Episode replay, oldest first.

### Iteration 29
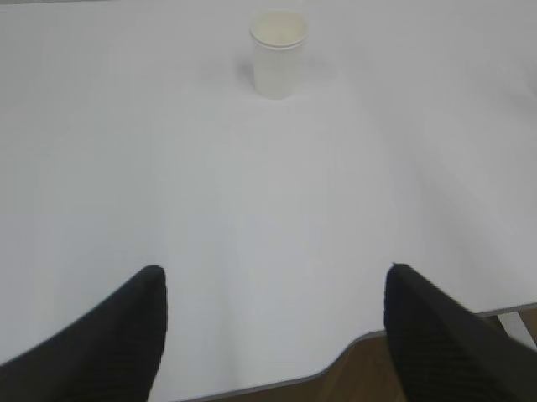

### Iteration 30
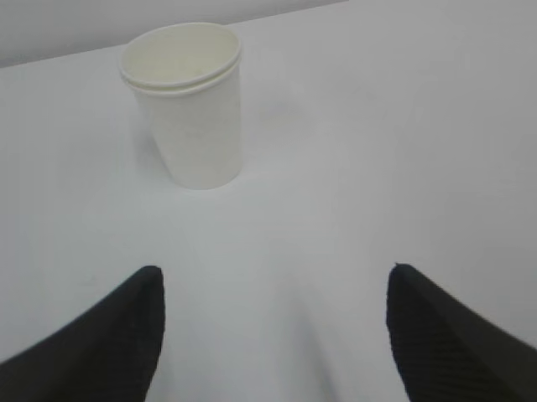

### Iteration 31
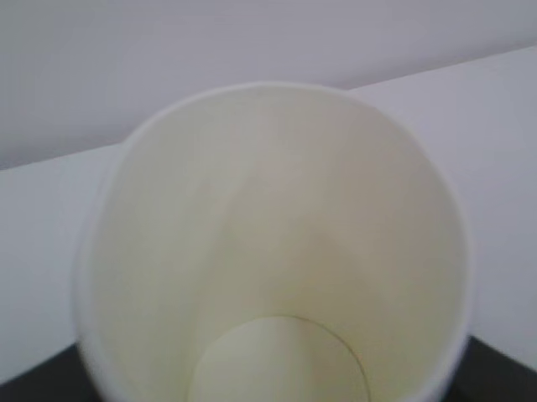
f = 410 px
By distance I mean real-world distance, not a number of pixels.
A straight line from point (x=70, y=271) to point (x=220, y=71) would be 0.188 meters long.
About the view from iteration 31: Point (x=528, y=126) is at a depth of 0.297 meters.
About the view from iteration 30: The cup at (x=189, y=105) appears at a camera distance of 0.226 meters.
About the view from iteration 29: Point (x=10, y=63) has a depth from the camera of 0.550 meters.
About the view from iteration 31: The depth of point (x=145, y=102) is 0.309 meters.
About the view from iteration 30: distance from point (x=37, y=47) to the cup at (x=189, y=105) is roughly 0.320 meters
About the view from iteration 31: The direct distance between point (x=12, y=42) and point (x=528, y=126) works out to 0.344 meters.
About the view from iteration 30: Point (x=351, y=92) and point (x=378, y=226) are 0.150 meters apart.
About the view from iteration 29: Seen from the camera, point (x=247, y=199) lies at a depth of 0.439 meters.
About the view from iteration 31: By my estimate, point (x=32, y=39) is 0.253 meters from the camera.
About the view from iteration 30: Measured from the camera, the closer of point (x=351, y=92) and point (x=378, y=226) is point (x=378, y=226).
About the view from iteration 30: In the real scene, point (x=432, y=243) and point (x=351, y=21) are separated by 0.308 meters, point to point.
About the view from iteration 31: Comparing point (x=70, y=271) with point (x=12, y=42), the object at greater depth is point (x=12, y=42).
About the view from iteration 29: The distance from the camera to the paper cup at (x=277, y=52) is 0.473 meters.
